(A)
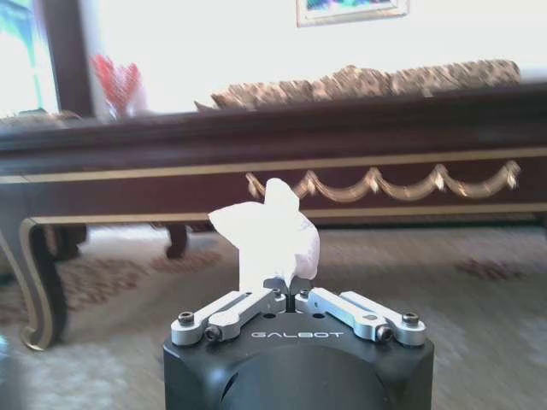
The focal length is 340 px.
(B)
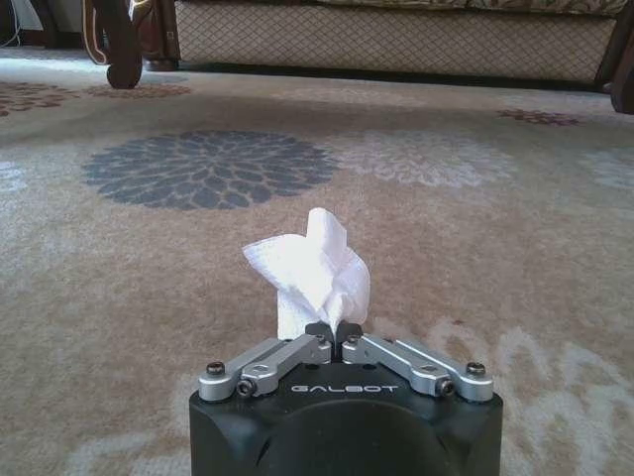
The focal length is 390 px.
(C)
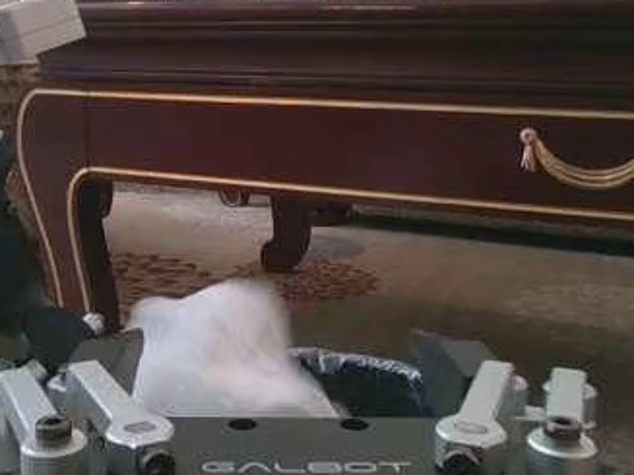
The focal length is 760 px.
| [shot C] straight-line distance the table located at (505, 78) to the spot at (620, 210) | 0.16 m |
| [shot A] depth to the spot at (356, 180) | 0.65 m |
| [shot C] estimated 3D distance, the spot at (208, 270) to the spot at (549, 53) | 1.04 m |
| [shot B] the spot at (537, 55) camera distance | 1.43 m |
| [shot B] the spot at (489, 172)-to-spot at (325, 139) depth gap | 0.14 m |
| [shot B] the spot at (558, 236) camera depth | 0.41 m |
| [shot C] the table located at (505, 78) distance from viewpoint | 0.70 m |
